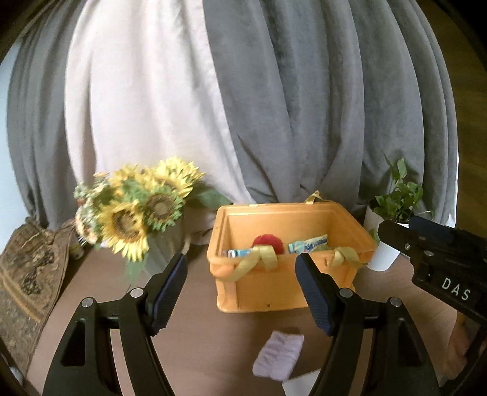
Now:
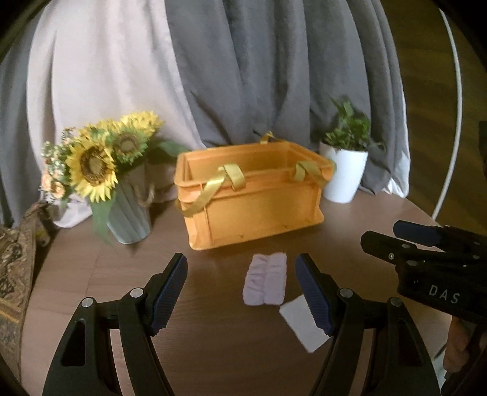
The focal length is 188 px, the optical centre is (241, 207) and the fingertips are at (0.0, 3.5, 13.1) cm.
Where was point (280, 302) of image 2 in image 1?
[284, 378]
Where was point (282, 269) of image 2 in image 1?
[295, 354]
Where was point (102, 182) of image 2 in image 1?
[134, 241]
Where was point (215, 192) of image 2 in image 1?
[246, 273]
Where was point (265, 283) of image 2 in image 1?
[275, 363]
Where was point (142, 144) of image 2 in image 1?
[176, 208]
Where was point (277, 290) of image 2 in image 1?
[284, 371]
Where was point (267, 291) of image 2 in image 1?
[275, 369]
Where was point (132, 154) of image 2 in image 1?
[164, 222]
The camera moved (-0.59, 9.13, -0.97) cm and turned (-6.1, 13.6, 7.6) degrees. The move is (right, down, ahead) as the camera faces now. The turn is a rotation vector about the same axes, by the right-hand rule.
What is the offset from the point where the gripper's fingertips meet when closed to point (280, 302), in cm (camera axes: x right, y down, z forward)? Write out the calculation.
Match in image 1: (284, 378)
Lens distortion: too large to triangulate
Depth by eye ≈ 21.9 cm
Right of the camera ≈ 5.0 cm
Down from the camera ≈ 12.4 cm
Offset = (right, down, depth) - fingertips = (5.0, 12.4, 21.9) - (0.0, 3.5, 13.1) = (5.0, 8.9, 8.8) cm
If I closed now, would that point be between the fingertips? no
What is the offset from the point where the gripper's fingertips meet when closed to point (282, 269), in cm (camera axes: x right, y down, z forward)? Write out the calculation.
Match in image 1: (295, 354)
Lens distortion: too large to triangulate
Depth by eye ≈ 24.5 cm
Right of the camera ≈ 5.6 cm
Down from the camera ≈ 8.5 cm
Offset = (right, down, depth) - fingertips = (5.6, 8.5, 24.5) - (0.0, 3.5, 13.1) = (5.6, 5.0, 11.4) cm
If I closed now, would that point be between the fingertips? no
